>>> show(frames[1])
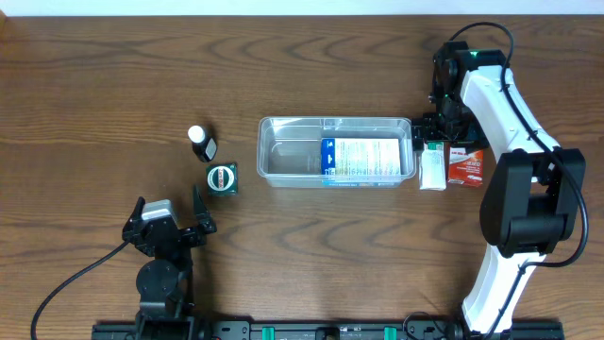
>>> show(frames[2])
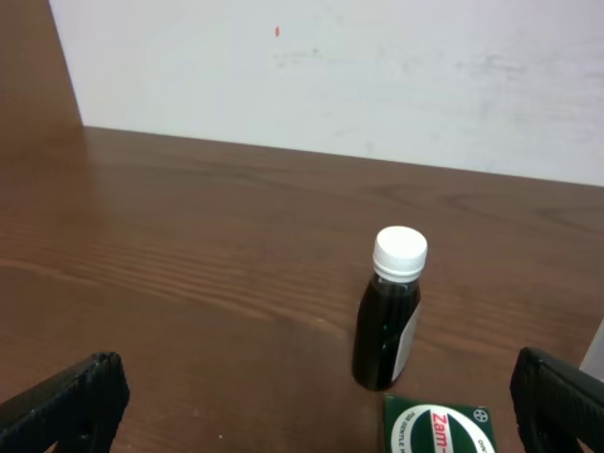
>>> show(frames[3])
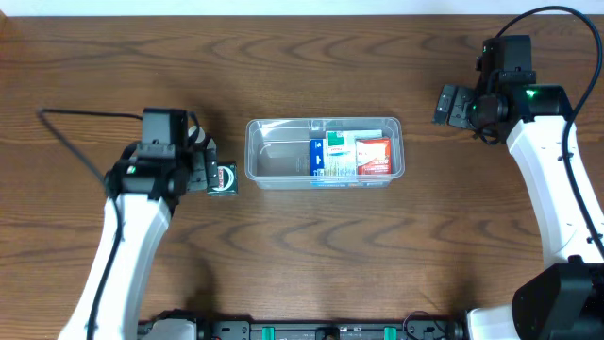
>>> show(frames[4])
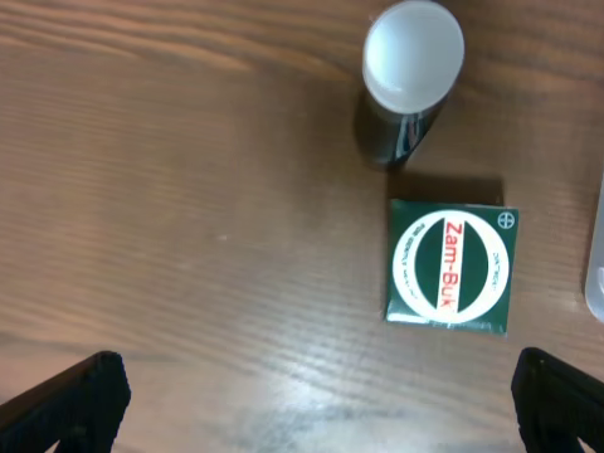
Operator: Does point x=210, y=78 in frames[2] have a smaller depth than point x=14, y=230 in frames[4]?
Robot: No.
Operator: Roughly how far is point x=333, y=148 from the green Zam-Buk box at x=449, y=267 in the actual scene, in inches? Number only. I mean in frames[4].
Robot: 3.7
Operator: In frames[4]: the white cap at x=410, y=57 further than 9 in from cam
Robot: No.
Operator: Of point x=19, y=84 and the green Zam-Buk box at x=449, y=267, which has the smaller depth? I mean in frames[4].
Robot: green Zam-Buk box at x=449, y=267
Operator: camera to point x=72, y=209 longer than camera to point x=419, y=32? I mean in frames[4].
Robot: Yes.
